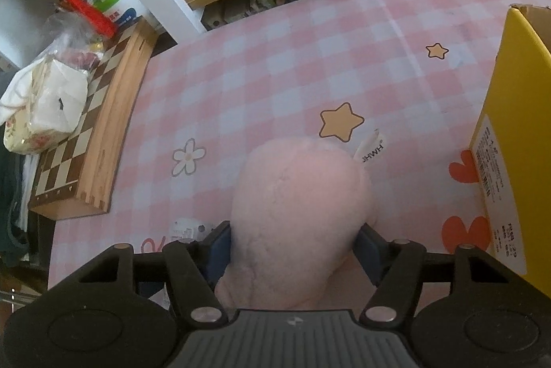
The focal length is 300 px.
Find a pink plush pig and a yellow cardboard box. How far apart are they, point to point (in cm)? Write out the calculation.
Pink plush pig: at (299, 211), depth ≈ 12.1 cm
Yellow cardboard box: at (542, 151), depth ≈ 8.3 cm
Offset across the image ≈ 9.5 cm
Depth offset = 12.1 - 8.3 = 3.8 cm
Total distance = √(offset across the image² + depth offset²) = √(9.5² + 3.8²) = 10.2 cm
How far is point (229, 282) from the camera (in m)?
0.13
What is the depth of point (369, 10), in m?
0.28
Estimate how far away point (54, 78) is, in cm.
26.2
